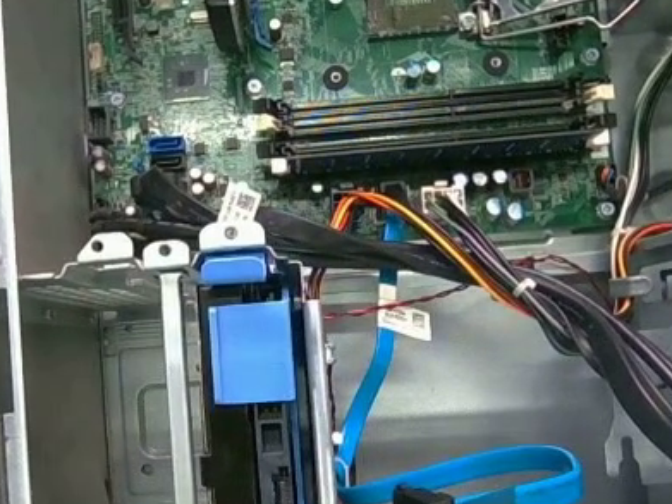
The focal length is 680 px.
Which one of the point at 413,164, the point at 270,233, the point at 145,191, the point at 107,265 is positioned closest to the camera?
the point at 107,265

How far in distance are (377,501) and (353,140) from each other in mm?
171

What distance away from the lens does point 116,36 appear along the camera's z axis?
332 mm

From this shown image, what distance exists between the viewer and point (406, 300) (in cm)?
28.6

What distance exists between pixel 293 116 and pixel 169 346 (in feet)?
0.566

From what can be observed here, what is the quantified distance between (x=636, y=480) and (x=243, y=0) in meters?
0.286

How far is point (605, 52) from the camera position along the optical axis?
13.72 inches

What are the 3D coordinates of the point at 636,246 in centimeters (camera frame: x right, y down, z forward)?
(12.9, -0.1, 31.2)

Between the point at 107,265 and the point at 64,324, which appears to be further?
the point at 64,324

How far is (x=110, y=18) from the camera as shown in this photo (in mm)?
333

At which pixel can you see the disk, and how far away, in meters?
[275, 470], 0.179 meters

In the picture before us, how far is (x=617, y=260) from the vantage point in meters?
0.313

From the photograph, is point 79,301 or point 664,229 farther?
point 664,229

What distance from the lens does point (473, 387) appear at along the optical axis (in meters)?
0.340

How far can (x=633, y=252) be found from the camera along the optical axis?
1.024 feet

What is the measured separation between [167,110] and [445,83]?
0.437 feet

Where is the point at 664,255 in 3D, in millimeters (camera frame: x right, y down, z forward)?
(132, 2, 292)

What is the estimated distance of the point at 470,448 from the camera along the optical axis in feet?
1.104
